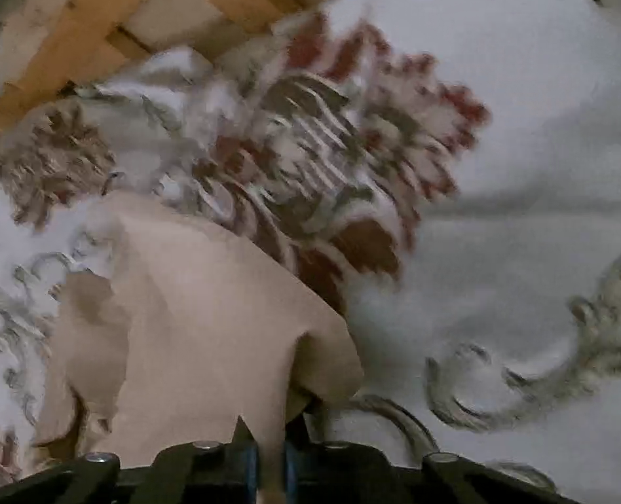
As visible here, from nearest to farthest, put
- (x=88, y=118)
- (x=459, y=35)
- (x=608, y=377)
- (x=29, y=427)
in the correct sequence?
(x=608, y=377) < (x=459, y=35) < (x=29, y=427) < (x=88, y=118)

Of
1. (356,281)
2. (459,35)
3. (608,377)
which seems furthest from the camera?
(356,281)

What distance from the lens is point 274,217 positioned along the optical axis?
221 mm

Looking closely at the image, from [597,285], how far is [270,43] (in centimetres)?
28.1

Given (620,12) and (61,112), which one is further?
(61,112)

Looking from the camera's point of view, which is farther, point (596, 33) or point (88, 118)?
point (88, 118)

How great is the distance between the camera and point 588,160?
13.0 cm

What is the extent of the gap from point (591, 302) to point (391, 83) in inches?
4.15

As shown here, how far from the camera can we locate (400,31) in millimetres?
174

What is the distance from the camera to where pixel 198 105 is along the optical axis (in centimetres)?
30.3

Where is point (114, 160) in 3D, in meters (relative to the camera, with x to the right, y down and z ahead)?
(-0.197, -0.097, 0.464)

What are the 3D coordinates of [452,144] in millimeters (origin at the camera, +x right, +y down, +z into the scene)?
(50, -38, 164)

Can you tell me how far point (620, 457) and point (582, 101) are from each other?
0.107 metres

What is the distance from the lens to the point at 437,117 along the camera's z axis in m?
0.165

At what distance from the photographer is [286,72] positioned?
0.212 m

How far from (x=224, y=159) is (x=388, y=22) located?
0.103 metres

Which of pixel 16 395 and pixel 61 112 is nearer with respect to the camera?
pixel 16 395

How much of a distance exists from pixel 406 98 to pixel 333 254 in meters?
0.070

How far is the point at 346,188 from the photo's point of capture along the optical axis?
0.647 ft

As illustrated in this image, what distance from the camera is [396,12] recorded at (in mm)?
177

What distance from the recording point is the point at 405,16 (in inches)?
6.84

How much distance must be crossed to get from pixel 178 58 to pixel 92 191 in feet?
0.524

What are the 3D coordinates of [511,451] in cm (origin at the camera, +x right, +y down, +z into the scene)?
(6.6, 6.2, 13.9)
